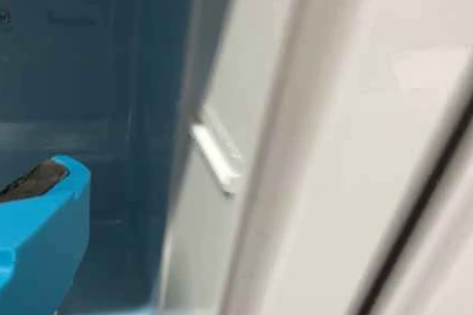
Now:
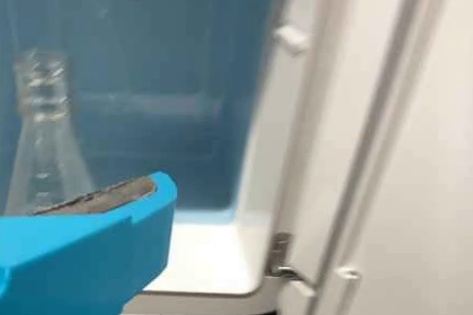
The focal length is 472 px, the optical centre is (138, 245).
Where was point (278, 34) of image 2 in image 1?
[196, 134]
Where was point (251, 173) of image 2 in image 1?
[168, 289]
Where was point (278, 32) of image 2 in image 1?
[196, 130]
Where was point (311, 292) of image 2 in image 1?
out of view
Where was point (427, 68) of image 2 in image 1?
[452, 293]
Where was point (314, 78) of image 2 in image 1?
[253, 237]
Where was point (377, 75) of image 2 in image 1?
[359, 273]
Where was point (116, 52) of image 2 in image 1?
out of view
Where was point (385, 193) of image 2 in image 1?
out of view
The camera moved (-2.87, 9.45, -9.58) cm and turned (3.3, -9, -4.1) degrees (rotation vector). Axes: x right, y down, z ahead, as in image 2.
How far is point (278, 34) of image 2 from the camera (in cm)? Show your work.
In image 1: (196, 134)
Lens distortion: small
Without the rotation = (196, 134) rotated by (-3.3, 9, 4.1) degrees = (279, 166)
Parallax in y = 166 − 34 = 132 px
Pixels from centre = 166 − 245 = -79 px
Depth = (focal length × move down − pixels from centre × move ahead) ÷ parallax = (472 × 9.45 − (-79) × (-9.58)) ÷ 132 = (4460.4 − 756.82) ÷ 132 = 3703.58 ÷ 132 = 28.1 cm
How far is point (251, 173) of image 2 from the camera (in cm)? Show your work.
In image 1: (168, 289)
Lens distortion: small
Without the rotation = (168, 289) rotated by (-3.3, 9, 4.1) degrees = (240, 323)
Parallax in y = 323 − 173 = 150 px
Pixels from centre = 323 − 245 = 78 px
Depth = (focal length × move down − pixels from centre × move ahead) ÷ parallax = (472 × 9.45 − 78 × (-9.58)) ÷ 150 = (4460.4 − (-747.24)) ÷ 150 = 5207.64 ÷ 150 = 34.7 cm
